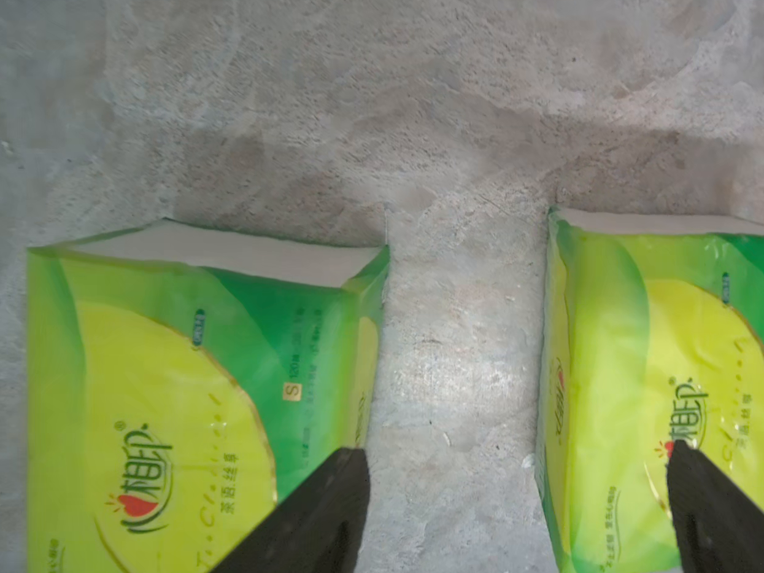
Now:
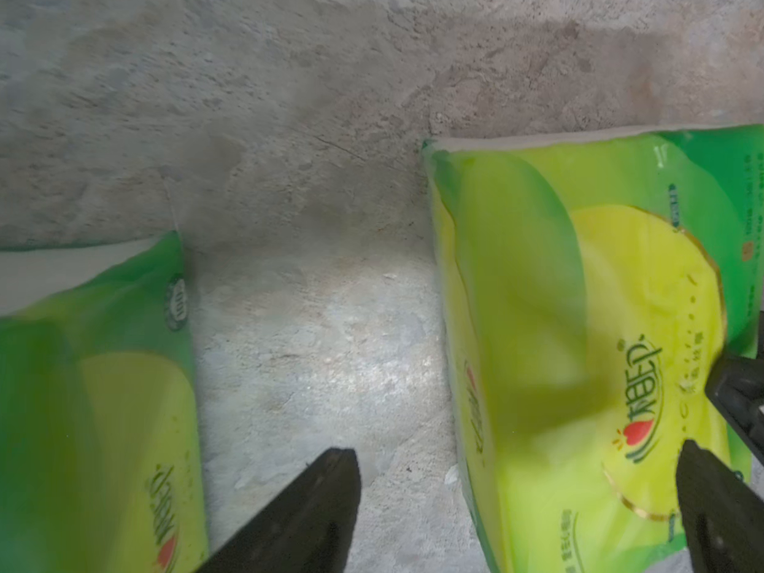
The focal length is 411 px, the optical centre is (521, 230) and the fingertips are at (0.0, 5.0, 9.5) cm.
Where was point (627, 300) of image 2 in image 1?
[680, 350]
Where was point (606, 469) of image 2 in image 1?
[648, 470]
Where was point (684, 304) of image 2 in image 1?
[731, 366]
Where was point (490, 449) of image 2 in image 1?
[566, 432]
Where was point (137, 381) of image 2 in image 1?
[367, 337]
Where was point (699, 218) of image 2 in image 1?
[748, 301]
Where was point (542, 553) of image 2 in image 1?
[591, 516]
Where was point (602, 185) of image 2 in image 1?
[670, 265]
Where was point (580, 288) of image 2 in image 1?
[645, 334]
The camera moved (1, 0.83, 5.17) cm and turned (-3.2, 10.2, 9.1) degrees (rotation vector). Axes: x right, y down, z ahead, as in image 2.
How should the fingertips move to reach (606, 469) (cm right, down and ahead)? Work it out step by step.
Match in image 1: (648, 470)
Lens distortion: small, but non-square pixels can throw off triangulation
Depth ≈ 12.1 cm
Right of the camera ≈ 2.5 cm
Down from the camera ≈ 6.6 cm
From the fingertips = (right, down, depth) - fingertips = (2.5, 6.6, 12.1) - (0.0, 5.0, 9.5) = (2.5, 1.6, 2.6) cm
Between the fingers? no
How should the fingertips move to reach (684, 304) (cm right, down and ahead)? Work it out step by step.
Match in image 1: (731, 366)
Lens distortion: small
With the camera's turn undone = (731, 366) rotated by (3.2, -10.2, -9.1) degrees = (659, 306)
Parallax in x = 659 - 684 = -25 px
Pixels from centre = 659 - 521 = 138 px
Depth = (focal length · move right - pixels from centre · move ahead) / parallax = (411 · 1 - 138 · 5.17) / (-25) = (411 - 713.46) / (-25) = -302.46 / (-25) = 12.1 cm
Right of the camera ≈ 4.8 cm
Down from the camera ≈ 2.0 cm
From the fingertips = (right, down, depth) - fingertips = (4.8, 2.0, 12.1) - (0.0, 5.0, 9.5) = (4.8, -3.0, 2.6) cm
Between the fingers? no
